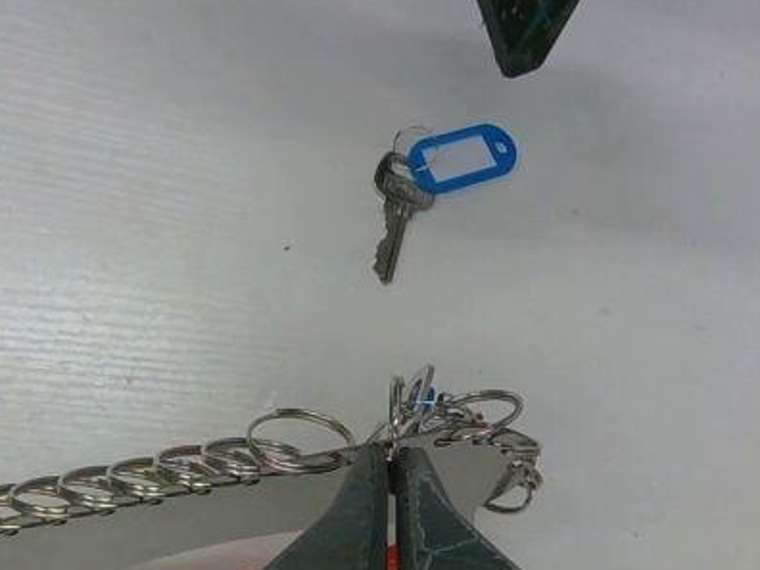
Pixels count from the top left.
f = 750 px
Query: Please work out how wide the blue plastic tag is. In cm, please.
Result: 2.3
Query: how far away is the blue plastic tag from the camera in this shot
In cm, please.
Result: 28.6
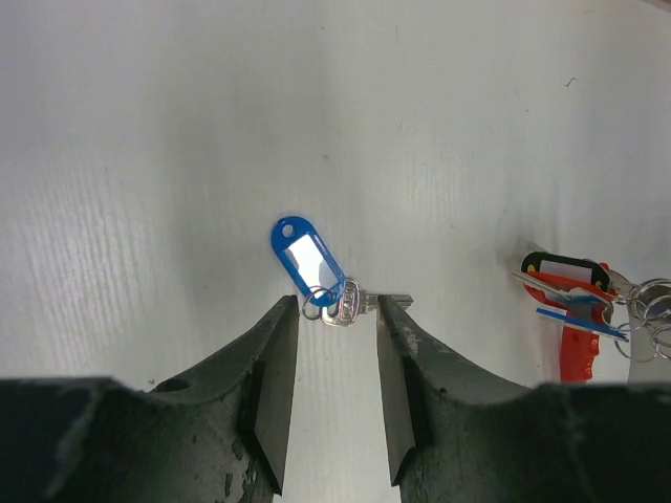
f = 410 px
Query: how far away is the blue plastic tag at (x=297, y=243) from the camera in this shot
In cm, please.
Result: 19.9
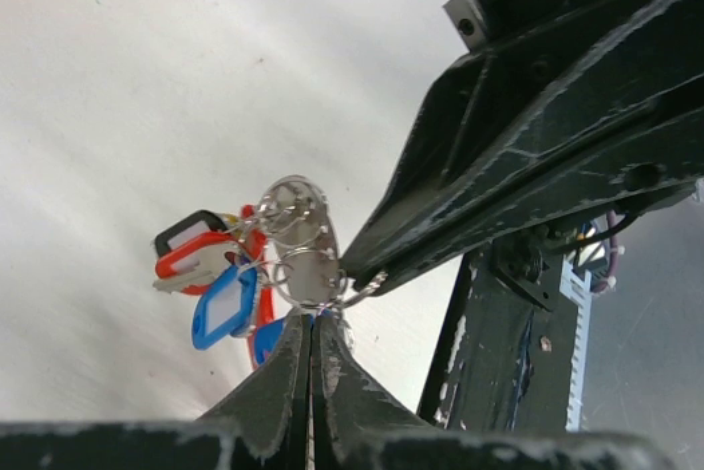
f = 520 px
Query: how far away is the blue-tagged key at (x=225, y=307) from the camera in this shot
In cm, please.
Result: 17.5
